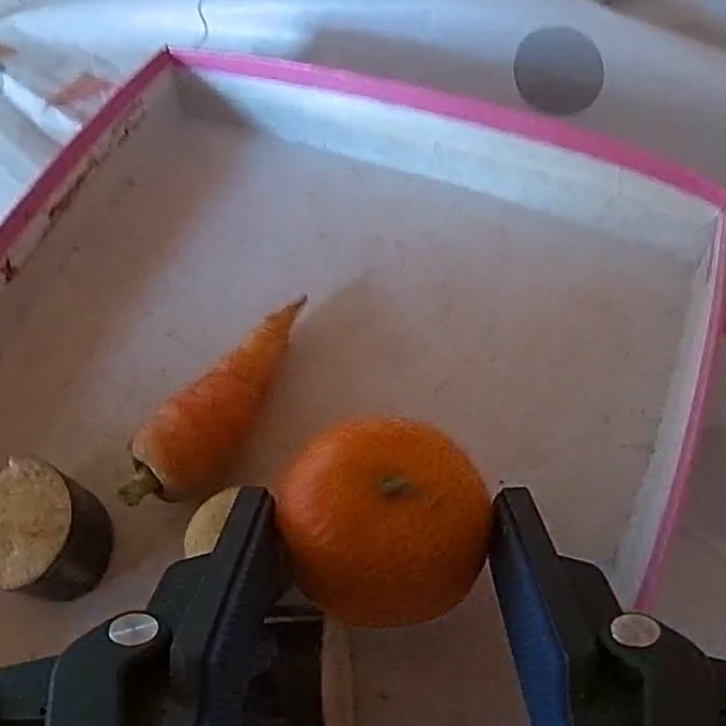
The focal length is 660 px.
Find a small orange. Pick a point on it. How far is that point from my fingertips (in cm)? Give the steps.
Where the fingertips would meet: pixel (387, 509), depth ≈ 12.9 cm
Small orange: pixel (382, 501), depth ≈ 10.7 cm
Forward = object depth − fingertip depth = 10.7 − 12.9 = -2.2 cm
Right of the fingertips ≈ -0.1 cm
Down from the fingertips ≈ -0.7 cm
Total distance = √(forward² + right² + down²) = √((-2.2)² + (-0.1)² + (-0.7)²) = 2.3 cm
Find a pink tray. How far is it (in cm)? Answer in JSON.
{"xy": [512, 280], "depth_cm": 17.4}
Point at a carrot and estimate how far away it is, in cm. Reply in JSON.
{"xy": [180, 453], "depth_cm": 13.8}
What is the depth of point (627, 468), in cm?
14.5
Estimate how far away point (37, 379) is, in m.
0.17
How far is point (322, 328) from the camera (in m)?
0.17
